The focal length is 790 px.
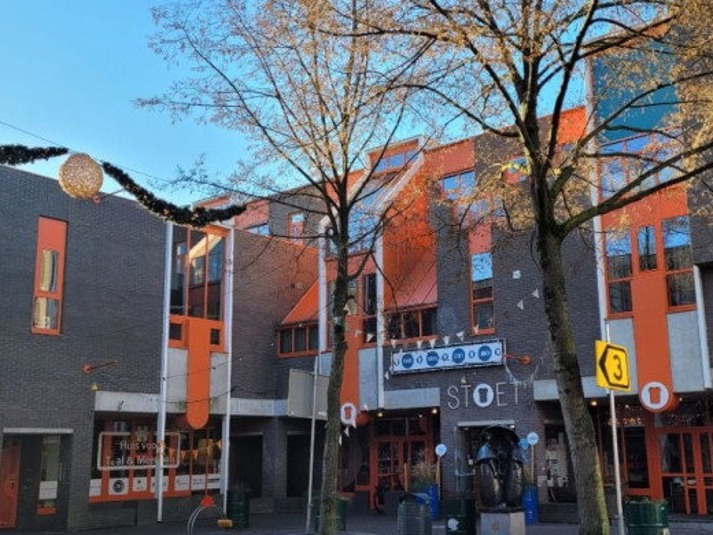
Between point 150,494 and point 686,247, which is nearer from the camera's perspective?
point 686,247

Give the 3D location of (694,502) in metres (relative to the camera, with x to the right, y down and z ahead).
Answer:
(9.09, 6.32, 20.44)

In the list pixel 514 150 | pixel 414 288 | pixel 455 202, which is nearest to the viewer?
pixel 455 202

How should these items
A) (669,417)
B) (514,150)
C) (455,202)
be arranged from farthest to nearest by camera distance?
(669,417), (514,150), (455,202)

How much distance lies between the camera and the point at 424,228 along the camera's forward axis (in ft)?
78.3

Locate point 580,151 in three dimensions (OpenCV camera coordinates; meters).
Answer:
(3.35, -1.72, 11.68)

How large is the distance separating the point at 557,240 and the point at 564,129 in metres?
7.15

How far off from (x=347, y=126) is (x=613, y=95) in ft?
19.4

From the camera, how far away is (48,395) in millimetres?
20511

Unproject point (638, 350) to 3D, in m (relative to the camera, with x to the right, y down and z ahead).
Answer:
(7.16, 2.11, 19.59)

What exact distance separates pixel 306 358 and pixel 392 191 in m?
6.78

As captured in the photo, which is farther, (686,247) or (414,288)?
(414,288)

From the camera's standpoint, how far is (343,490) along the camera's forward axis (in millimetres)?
27459

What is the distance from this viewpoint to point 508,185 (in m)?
13.8

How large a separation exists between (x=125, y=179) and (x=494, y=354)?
490 inches

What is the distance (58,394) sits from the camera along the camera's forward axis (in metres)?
20.7

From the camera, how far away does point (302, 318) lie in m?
27.4

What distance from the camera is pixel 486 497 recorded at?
1402 centimetres

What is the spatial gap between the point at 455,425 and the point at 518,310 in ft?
12.7

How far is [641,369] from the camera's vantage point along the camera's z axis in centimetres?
1948

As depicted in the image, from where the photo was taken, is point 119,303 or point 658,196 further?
point 119,303

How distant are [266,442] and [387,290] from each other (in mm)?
6795

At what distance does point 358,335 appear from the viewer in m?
25.6
